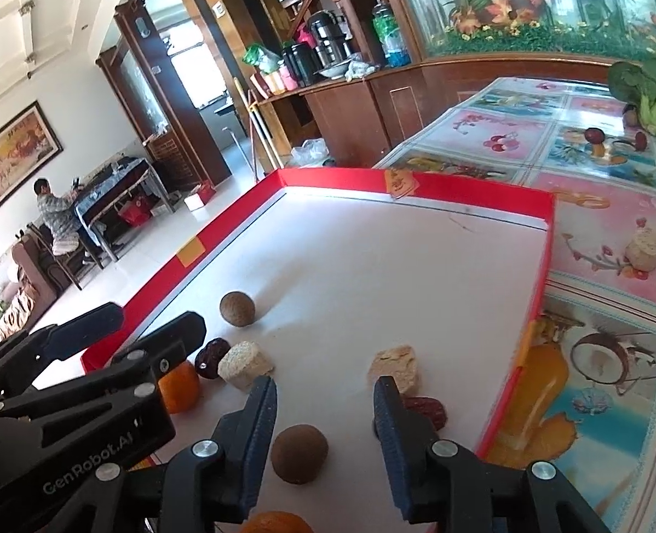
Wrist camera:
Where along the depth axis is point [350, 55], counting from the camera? 145.9 centimetres
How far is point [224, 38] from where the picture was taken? 169.0 centimetres
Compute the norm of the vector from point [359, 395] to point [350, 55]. 173.0 centimetres
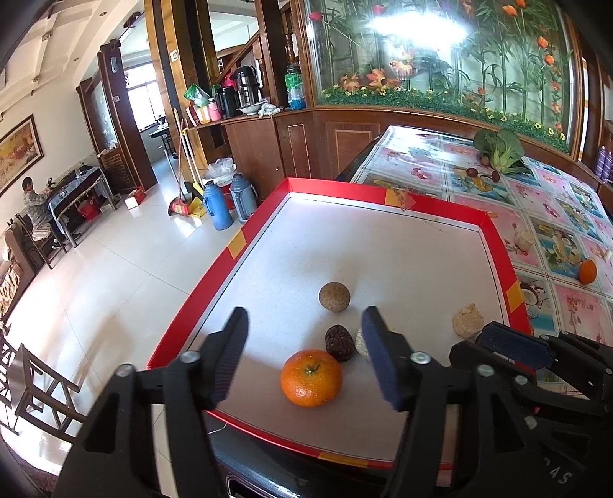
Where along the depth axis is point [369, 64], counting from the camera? 98.5 centimetres
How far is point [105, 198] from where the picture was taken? 263.4 centimetres
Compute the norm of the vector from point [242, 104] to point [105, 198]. 293.0 centimetres
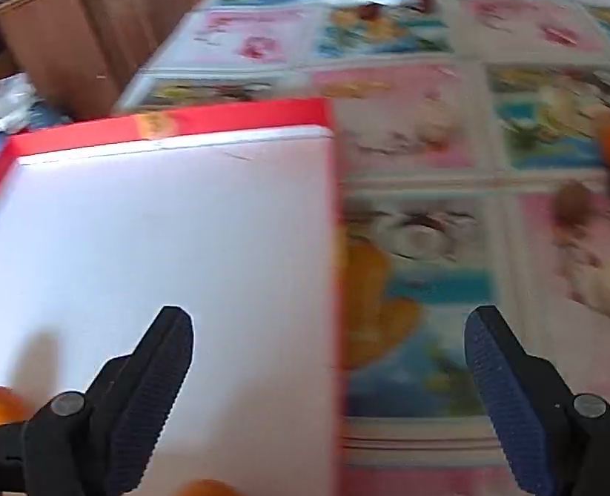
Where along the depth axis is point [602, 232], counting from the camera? 20.9 centimetres
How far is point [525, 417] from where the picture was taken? 7.4 centimetres
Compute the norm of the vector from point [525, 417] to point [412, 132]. 24.4 centimetres
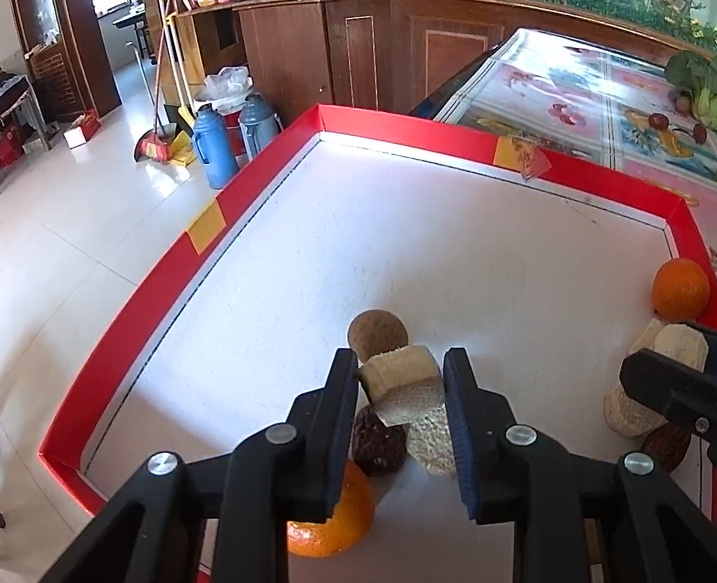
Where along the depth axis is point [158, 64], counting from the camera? 161.4 centimetres
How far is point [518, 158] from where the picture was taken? 22.0 centimetres
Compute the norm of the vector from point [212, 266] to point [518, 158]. 18.9 centimetres
